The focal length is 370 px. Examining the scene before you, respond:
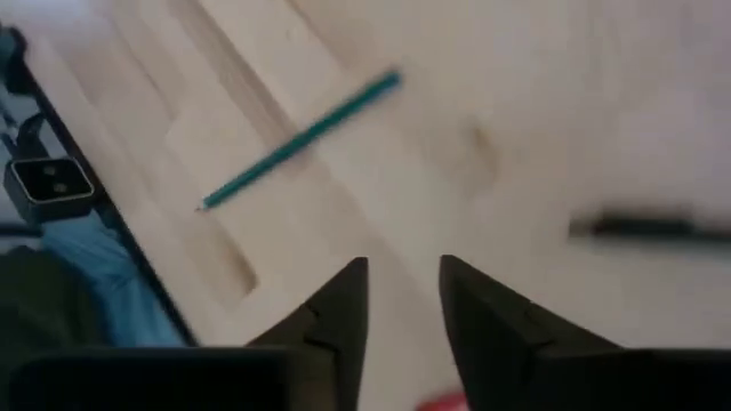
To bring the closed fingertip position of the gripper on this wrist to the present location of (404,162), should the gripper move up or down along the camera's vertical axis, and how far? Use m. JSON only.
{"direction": "up", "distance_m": 0.042}

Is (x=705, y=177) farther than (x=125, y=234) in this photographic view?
No

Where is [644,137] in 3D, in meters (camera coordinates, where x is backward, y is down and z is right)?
(-0.144, -0.028, 0.109)

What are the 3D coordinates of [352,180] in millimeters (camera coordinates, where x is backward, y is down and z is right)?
(-207, -15, -8)

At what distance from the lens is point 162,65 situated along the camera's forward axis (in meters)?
0.26

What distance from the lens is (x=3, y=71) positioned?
34.7 cm

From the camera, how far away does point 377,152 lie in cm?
19.8

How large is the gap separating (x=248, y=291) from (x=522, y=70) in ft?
0.70

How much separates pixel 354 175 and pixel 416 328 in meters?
0.09

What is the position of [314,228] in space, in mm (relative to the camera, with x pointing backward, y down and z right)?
(-224, 13, -32)

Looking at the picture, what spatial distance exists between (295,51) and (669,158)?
18.7 cm

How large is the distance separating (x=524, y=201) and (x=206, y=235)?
8.48 inches

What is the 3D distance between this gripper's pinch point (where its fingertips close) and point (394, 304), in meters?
0.10

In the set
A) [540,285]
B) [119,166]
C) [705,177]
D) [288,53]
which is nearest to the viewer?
[705,177]

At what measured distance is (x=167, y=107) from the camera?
10.55 inches

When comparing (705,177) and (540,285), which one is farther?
(540,285)

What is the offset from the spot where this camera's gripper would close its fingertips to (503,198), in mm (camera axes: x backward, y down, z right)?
(-63, -23, 52)

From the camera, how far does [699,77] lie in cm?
13.5

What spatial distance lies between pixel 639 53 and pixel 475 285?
0.13 metres

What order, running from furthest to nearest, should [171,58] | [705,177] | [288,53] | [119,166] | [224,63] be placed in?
[119,166], [171,58], [224,63], [288,53], [705,177]

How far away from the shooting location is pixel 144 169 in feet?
0.95

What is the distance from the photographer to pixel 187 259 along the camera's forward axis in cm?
28.3

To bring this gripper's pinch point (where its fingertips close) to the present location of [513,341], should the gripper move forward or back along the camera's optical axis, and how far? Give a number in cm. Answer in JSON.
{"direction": "back", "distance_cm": 4.7}

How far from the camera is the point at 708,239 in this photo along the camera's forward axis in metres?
0.14

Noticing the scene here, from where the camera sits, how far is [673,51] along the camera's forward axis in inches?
5.39

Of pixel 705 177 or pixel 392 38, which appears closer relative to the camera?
pixel 705 177

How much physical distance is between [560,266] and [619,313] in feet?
0.10
